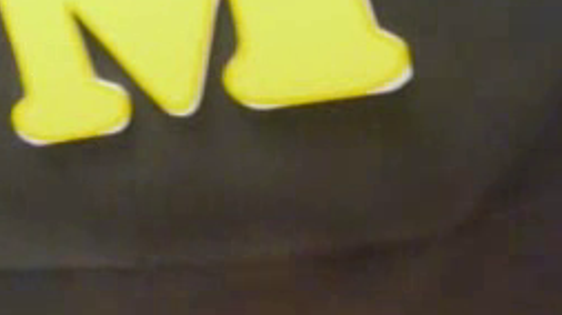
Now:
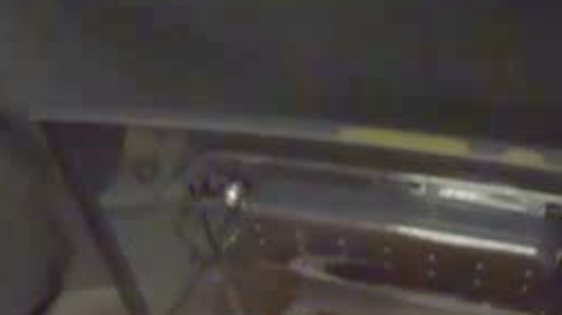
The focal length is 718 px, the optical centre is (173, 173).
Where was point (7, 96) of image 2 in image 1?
out of view
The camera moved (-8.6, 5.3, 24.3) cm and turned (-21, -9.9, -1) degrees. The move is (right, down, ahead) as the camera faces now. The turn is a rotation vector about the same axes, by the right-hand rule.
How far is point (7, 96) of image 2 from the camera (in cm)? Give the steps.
In image 1: out of view, so can't triangulate
Depth ≈ 83.3 cm
